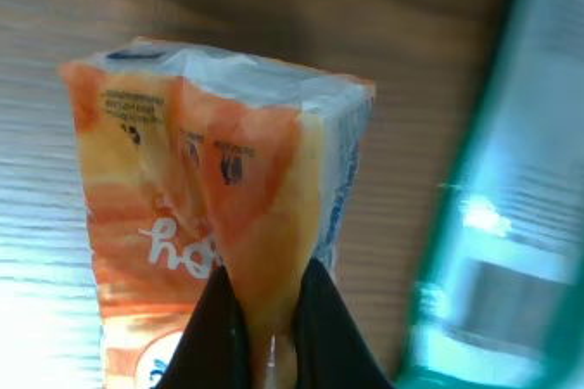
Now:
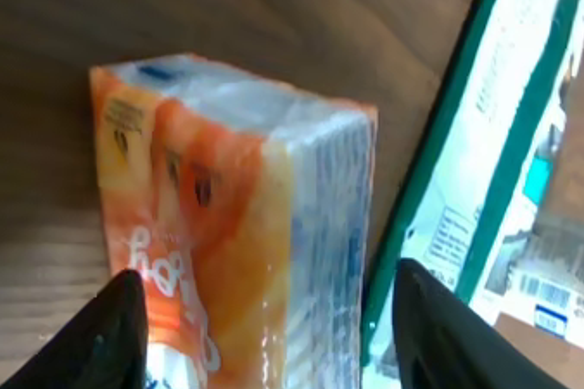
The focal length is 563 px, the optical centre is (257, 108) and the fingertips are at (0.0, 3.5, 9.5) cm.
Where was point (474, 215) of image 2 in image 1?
[579, 172]
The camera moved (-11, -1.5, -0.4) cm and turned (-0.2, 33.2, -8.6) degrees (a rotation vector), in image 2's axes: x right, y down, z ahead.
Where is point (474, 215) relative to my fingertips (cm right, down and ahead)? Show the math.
In image 1: (579, 172)
Lens distortion: small
With the camera's turn undone = (579, 172) rotated by (0.2, -33.2, 8.6) degrees = (213, 180)
Shift in x = 213 - 474 = -261 px
Pixels from centre = 213 - 257 = -44 px
Depth = (focal length · move right - pixels from centre · move ahead) / shift = (563 · (-11) - (-44) · (-0.4)) / (-261) = (-6193 - 17.6) / (-261) = -6210.6 / (-261) = 23.8 cm
Right of the camera = (x - centre x) · depth / focal length = (474 - 257) · 23.8 / 563 = 9.2 cm
Down from the camera = (y - centre y) · depth / focal length = (215 - 108) · 23.8 / 563 = 4.5 cm
Offset = (right, down, depth) - fingertips = (9.2, 4.5, 23.8) - (0.0, 3.5, 9.5) = (9.2, 1.0, 14.3) cm
Between the fingers? no
